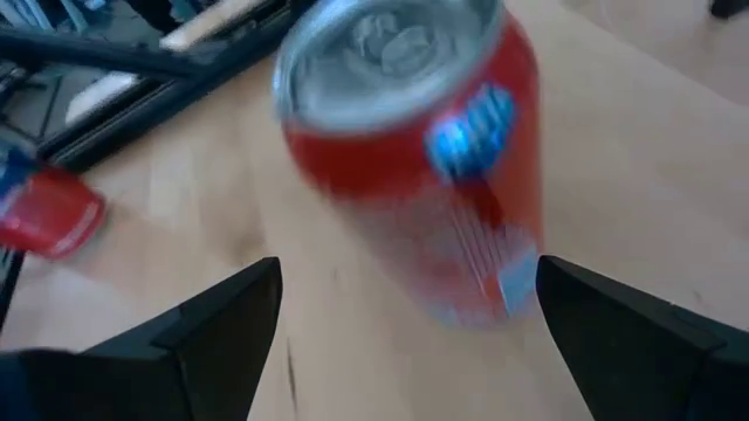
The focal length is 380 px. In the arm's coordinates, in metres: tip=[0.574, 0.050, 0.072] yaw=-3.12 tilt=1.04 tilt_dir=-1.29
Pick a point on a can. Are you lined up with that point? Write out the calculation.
Can: at (410, 152)
Going straight down, the gripper lands at: (467, 342)
Gap right in the picture ≈ 0.012 m (as if seen from straight overhead; perspective puts the point's pixel left of the landing spot)
Gap up in the picture ≈ 0.011 m
Picture right, in the arm's axes = (cos(yaw), sin(yaw)) = (cos(-3.12), sin(-3.12)) = (-1.000, -0.022)
Picture up, in the arm's axes = (-sin(yaw), cos(yaw)) = (0.022, -1.000)
Move = gap right * picture right + gap up * picture up = 0.012 * (-1.000, -0.022) + 0.011 * (0.022, -1.000) = (-0.012, -0.011) m
New position = tip + move = (0.574, 0.050) + (-0.012, -0.011) = (0.562, 0.039) m
Length of the move = sqrt((-0.012)^2 + (-0.011)^2) = 0.016 m
Lined up (within 0.02 m)? 0.016 < 0.02, so yes
